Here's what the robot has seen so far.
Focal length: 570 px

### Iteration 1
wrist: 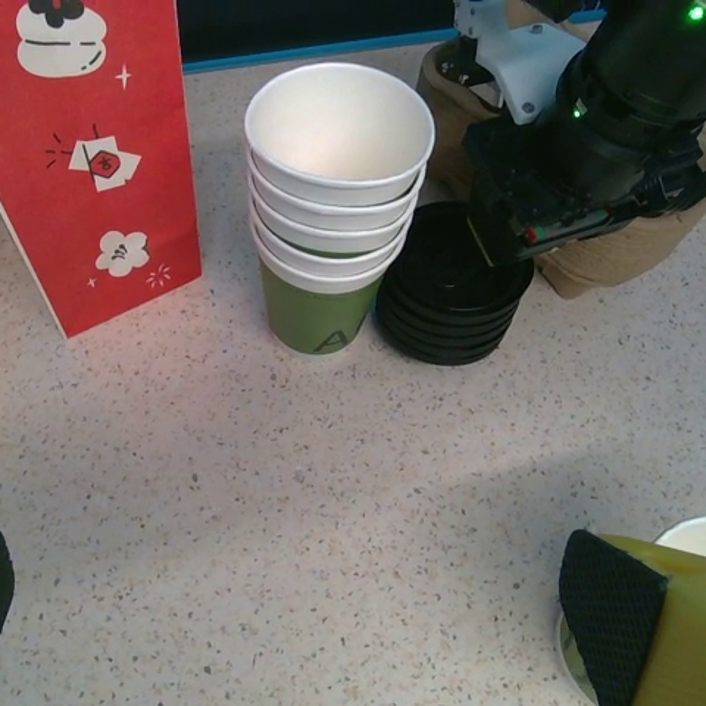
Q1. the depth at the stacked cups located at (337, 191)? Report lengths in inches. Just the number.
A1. 9.7

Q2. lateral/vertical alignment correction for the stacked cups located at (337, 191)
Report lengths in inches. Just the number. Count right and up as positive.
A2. [0.8, 0.9]


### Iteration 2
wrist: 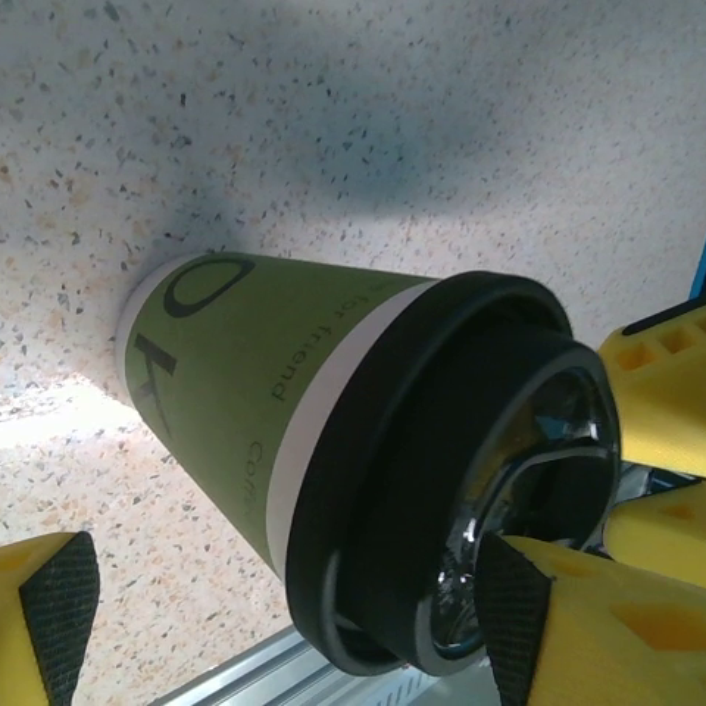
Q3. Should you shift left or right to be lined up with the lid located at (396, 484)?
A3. right

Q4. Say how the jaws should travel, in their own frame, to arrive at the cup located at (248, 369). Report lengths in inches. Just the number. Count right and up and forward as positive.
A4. [-0.3, 0.6, 1.5]


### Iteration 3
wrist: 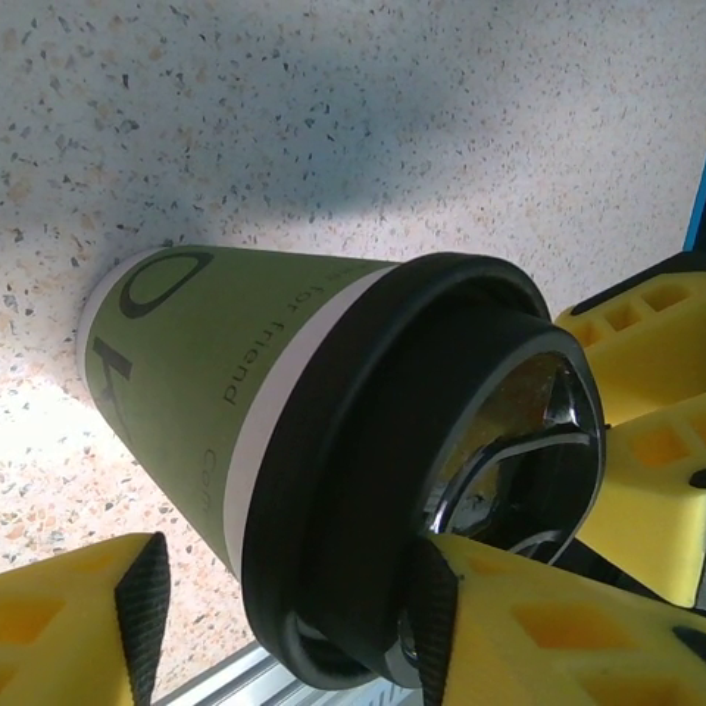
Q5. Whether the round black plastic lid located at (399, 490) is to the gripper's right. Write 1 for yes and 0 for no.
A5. 1


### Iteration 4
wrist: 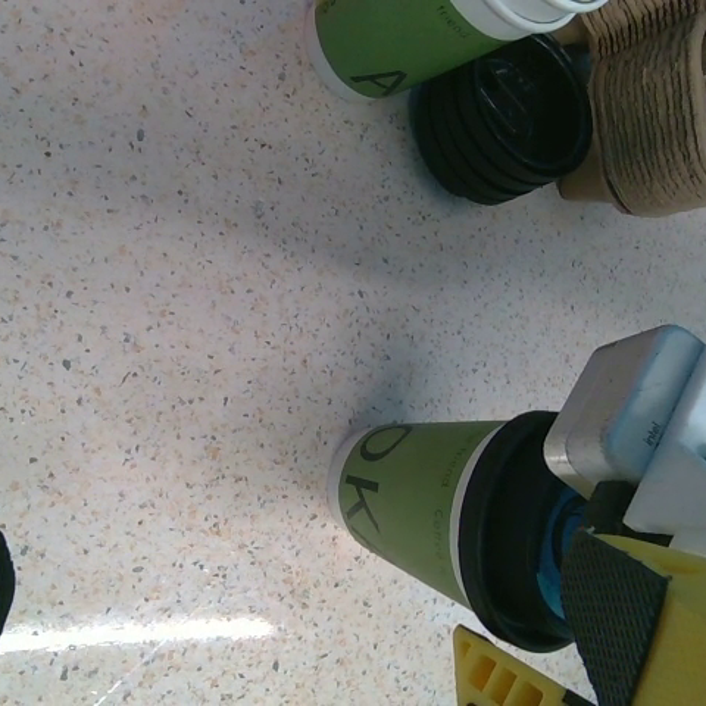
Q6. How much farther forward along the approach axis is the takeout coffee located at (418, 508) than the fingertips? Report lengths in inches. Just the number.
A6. 4.3

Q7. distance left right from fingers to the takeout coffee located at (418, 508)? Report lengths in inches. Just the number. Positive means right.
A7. 2.1


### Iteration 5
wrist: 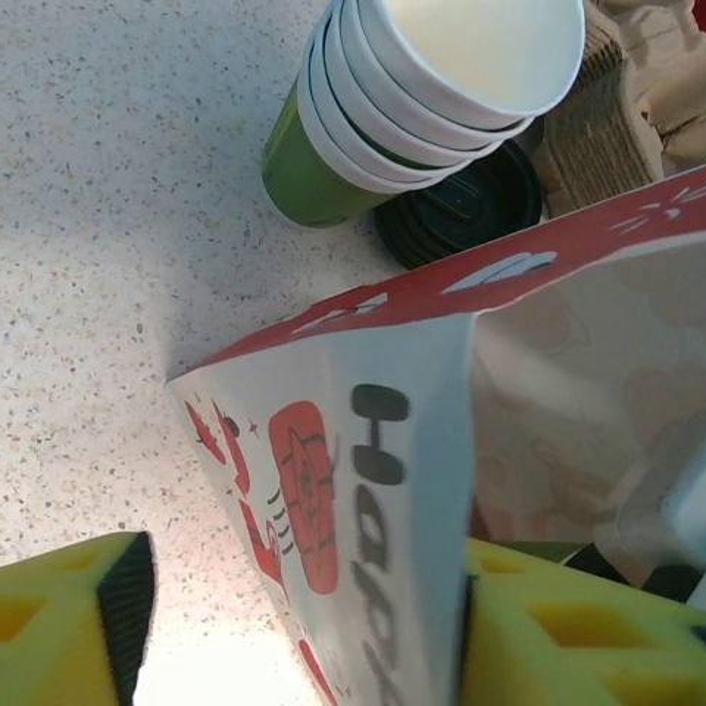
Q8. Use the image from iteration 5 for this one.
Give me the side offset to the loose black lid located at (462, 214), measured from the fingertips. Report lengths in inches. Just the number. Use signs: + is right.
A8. 4.1

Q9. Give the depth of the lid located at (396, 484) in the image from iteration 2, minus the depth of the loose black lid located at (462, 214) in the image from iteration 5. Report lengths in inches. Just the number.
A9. -9.8

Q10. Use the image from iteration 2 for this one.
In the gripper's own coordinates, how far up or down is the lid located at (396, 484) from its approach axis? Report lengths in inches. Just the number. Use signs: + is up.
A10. 0.5

